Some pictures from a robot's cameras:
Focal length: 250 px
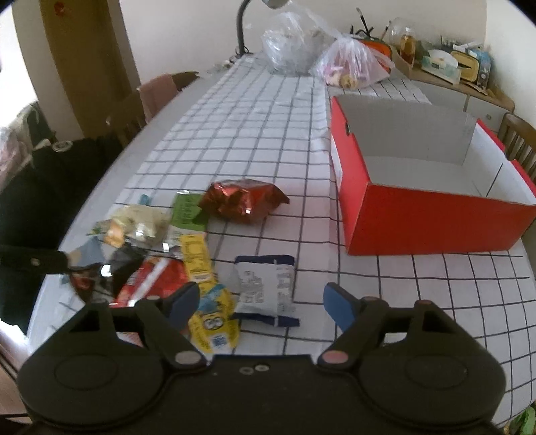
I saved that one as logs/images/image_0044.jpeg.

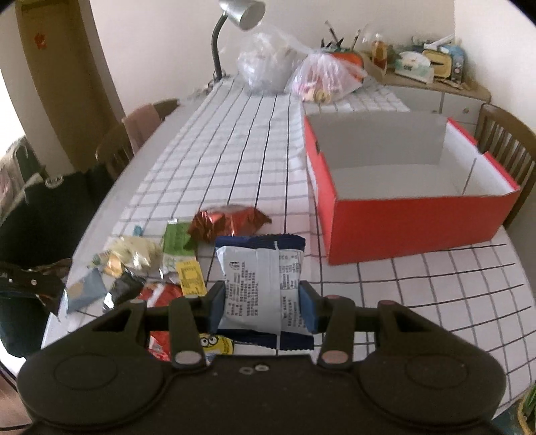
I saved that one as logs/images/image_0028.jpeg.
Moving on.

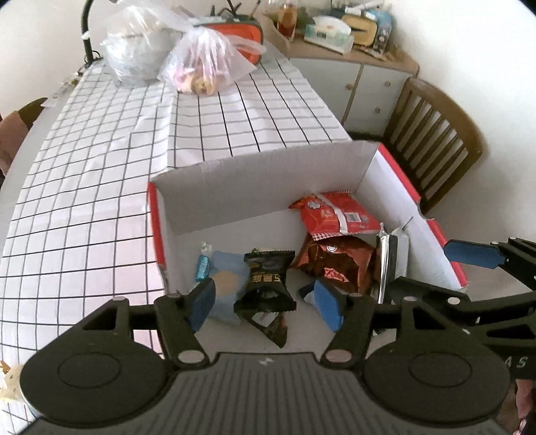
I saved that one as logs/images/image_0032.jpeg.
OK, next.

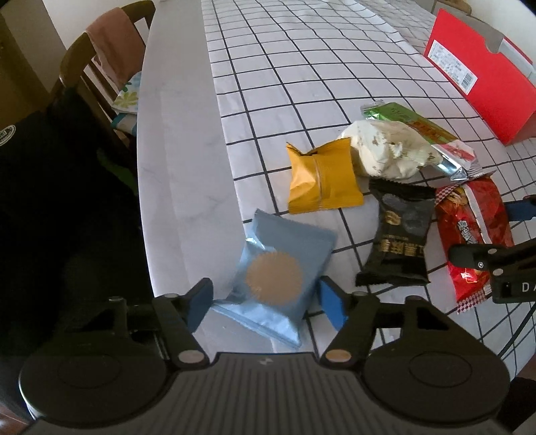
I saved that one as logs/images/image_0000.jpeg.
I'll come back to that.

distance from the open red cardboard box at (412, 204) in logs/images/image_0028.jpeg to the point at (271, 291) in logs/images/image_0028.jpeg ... 0.17 m.
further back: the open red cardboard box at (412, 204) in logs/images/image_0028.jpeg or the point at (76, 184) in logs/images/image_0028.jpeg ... The point at (76, 184) in logs/images/image_0028.jpeg.
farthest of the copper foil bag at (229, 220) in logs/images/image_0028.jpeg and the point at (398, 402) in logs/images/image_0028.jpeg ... The copper foil bag at (229, 220) in logs/images/image_0028.jpeg.
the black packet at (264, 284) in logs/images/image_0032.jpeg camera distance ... 0.22 m.
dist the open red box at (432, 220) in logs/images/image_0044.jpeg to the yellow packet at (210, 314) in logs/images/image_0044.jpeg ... 0.23 m.
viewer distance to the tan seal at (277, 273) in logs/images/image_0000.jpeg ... 0.15 m.
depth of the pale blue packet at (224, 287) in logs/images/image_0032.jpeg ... 0.25 m.
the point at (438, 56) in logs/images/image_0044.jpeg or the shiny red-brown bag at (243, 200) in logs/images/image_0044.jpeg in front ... The shiny red-brown bag at (243, 200) in logs/images/image_0044.jpeg.
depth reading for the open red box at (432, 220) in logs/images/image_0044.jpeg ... 0.20 m.
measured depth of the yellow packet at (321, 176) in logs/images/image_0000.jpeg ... 0.17 m.
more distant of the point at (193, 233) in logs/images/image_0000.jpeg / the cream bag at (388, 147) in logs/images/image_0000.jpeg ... The point at (193, 233) in logs/images/image_0000.jpeg.
